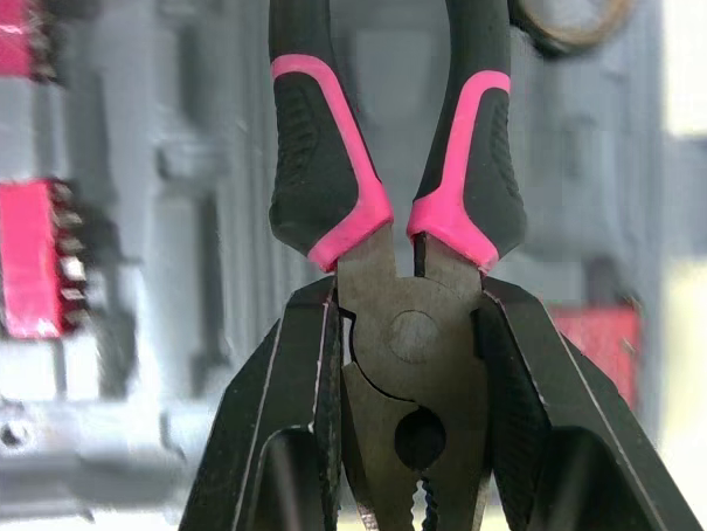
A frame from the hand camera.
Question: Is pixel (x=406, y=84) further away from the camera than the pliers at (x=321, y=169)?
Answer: yes

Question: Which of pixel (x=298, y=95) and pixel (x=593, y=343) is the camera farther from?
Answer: pixel (x=593, y=343)

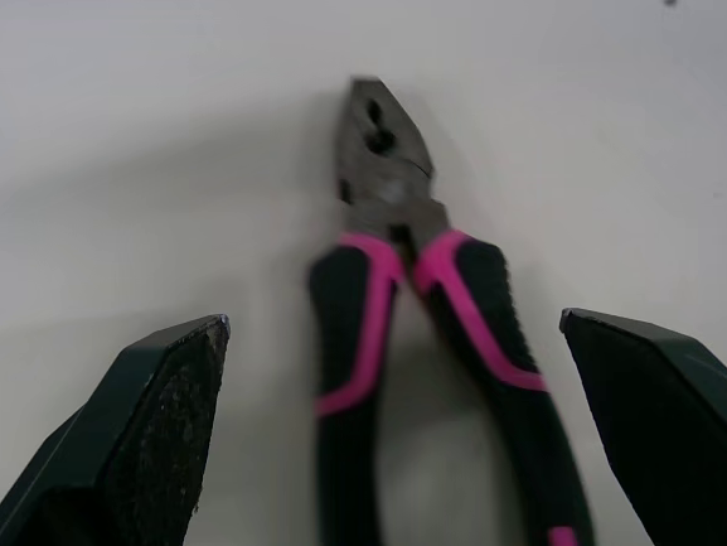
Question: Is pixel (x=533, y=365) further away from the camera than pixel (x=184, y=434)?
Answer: yes

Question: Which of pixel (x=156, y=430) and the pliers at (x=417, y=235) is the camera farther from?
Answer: pliers at (x=417, y=235)

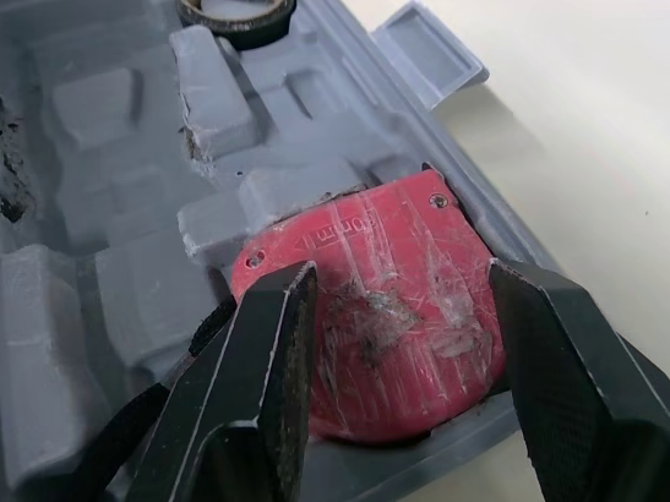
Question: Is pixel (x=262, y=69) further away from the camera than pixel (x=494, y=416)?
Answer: yes

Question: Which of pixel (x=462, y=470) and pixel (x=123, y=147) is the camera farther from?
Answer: pixel (x=123, y=147)

